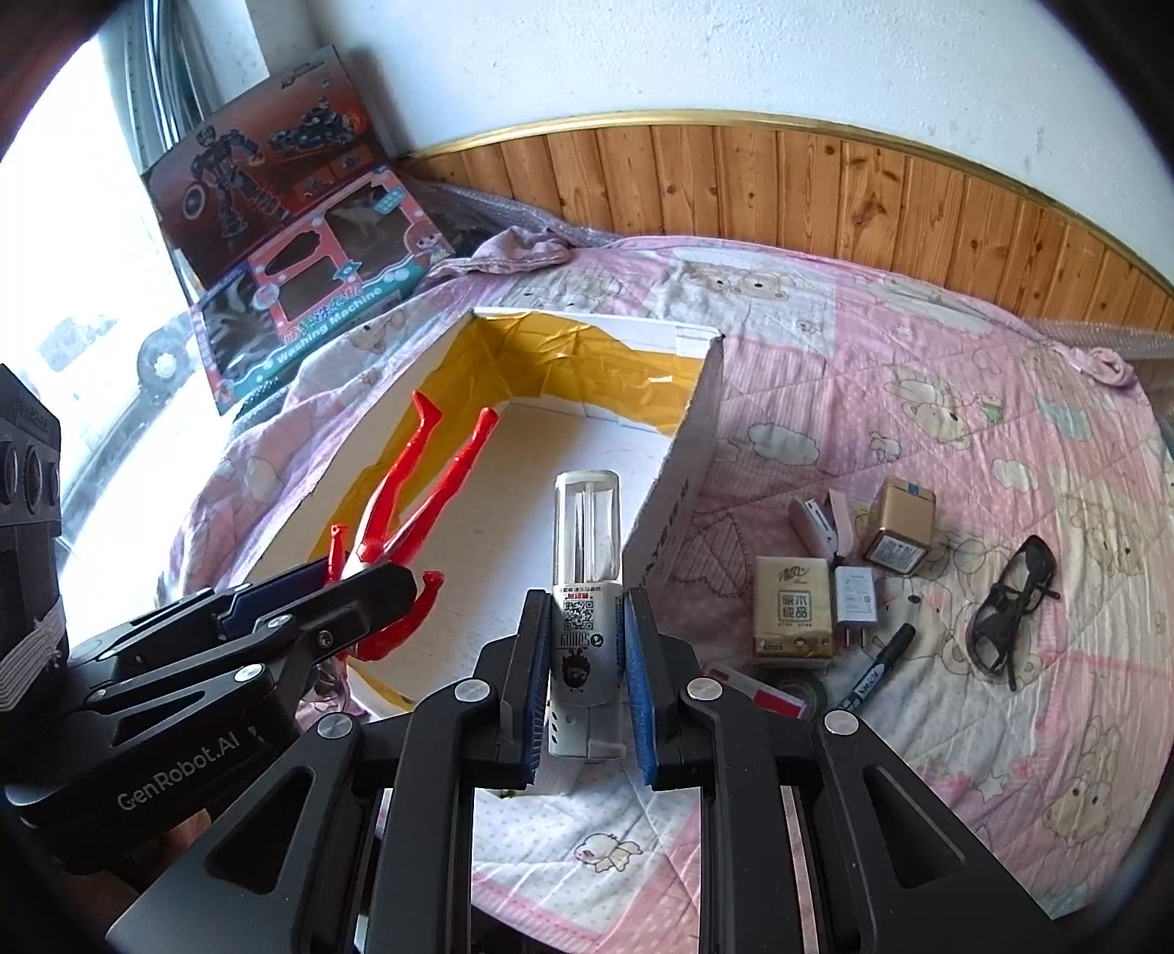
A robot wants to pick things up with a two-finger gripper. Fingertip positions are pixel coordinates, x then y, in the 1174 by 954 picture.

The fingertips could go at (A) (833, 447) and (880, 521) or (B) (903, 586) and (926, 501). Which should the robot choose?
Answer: B

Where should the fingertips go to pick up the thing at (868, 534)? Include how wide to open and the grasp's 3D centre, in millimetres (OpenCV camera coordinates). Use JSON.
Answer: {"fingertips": [[875, 492], [918, 575]], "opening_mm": 80, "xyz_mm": [243, 35, 286]}

